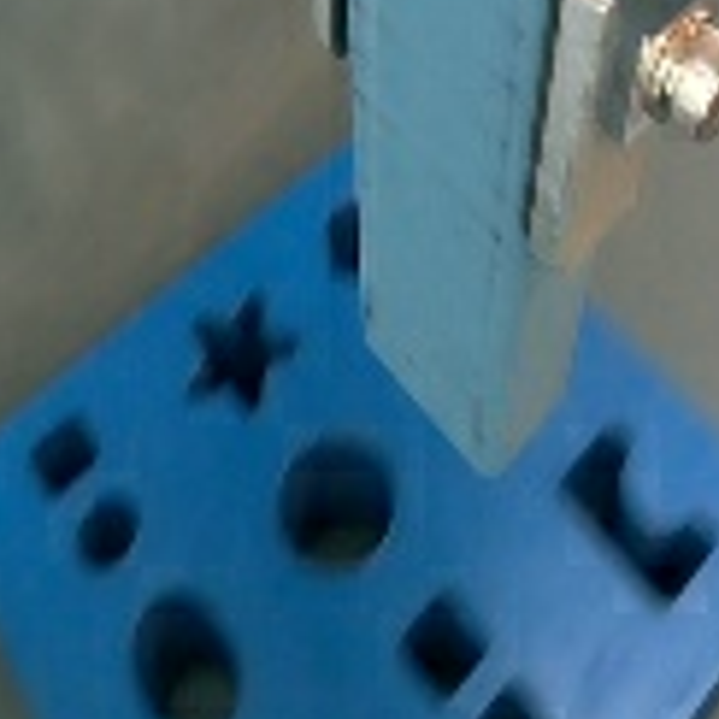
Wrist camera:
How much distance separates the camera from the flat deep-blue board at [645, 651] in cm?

Somewhere near 30.2 centimetres.

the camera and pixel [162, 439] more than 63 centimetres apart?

no

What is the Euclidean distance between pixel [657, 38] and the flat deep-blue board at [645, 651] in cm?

Around 22.6 centimetres.

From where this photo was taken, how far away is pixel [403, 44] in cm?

About 13.8 centimetres.

